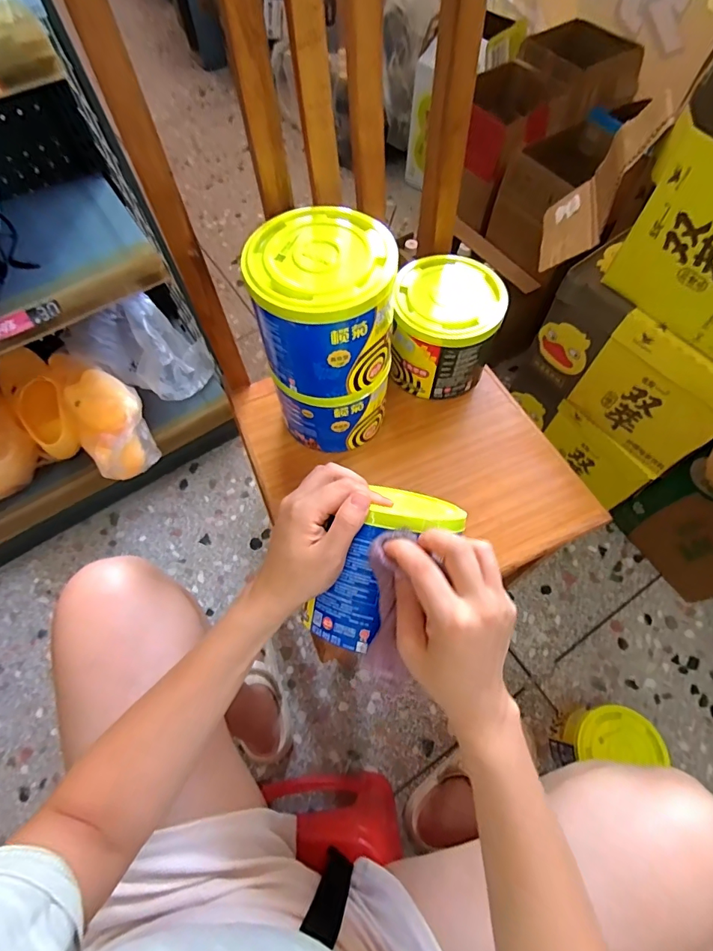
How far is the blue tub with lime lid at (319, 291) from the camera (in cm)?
43.9
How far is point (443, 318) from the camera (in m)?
0.514
